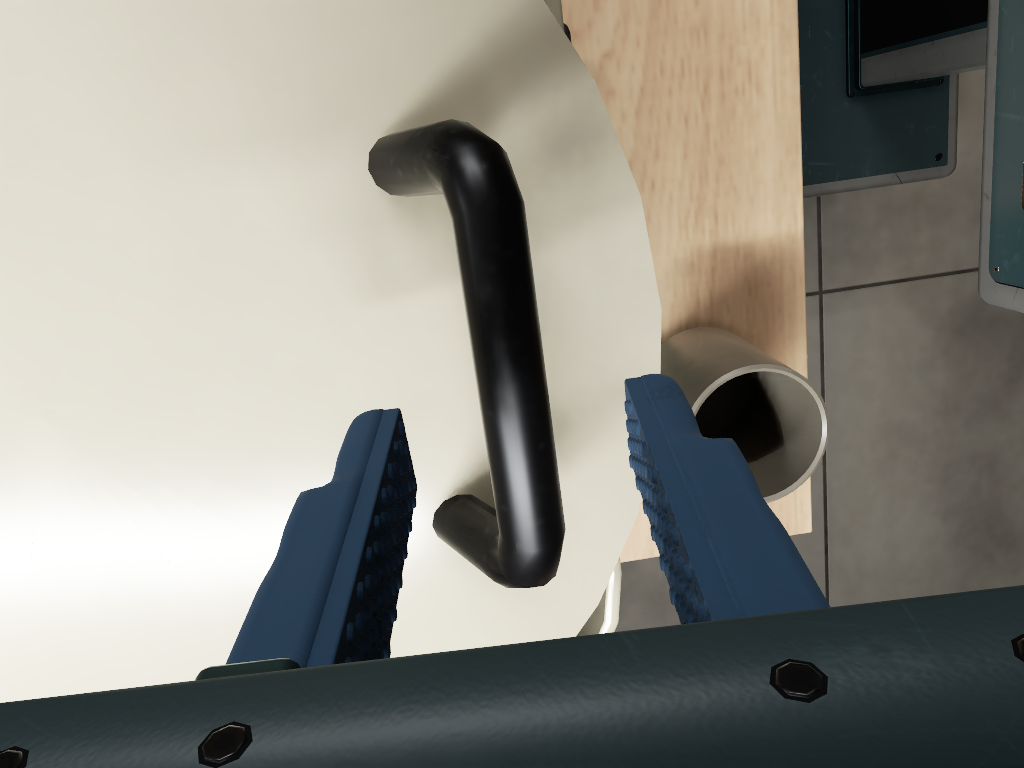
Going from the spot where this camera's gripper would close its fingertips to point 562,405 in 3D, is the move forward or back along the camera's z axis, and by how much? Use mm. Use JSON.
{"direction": "forward", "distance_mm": 62}

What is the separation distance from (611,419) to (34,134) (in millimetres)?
166

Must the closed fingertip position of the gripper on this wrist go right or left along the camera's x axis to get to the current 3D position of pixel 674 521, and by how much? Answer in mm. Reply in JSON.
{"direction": "right", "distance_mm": 22}

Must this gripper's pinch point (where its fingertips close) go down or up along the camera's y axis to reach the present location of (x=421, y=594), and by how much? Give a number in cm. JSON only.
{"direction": "down", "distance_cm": 5.2}

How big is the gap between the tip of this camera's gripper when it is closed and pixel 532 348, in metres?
0.020

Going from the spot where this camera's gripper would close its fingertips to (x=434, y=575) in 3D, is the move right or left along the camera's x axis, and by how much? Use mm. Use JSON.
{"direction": "left", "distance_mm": 24}

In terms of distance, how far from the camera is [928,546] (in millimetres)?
1544

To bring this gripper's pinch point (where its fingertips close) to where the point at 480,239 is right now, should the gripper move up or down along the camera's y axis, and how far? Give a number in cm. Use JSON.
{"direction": "up", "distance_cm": 4.0}

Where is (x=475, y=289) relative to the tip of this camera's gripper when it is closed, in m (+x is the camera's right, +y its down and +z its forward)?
(-0.009, -0.031, 0.001)

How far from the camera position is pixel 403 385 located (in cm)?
21.1

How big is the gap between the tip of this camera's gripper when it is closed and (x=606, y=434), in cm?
7.4

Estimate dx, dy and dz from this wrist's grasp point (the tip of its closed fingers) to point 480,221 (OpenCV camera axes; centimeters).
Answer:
(-0.8, -4.4, -0.4)

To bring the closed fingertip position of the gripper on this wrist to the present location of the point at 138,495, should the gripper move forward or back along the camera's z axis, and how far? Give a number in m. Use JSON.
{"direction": "forward", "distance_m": 0.047}

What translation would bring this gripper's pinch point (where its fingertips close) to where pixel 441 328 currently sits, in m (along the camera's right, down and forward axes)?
(-0.020, -0.025, 0.046)

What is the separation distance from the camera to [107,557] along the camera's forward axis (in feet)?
0.708

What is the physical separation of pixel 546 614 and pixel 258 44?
0.595ft

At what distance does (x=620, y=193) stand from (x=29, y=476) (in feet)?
0.577

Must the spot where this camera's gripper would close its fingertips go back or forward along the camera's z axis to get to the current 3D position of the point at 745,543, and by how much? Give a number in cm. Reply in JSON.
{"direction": "back", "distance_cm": 6.0}

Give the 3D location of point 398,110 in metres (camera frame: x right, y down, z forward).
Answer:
(-0.029, -0.069, 0.197)

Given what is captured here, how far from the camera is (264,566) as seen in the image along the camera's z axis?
0.221m
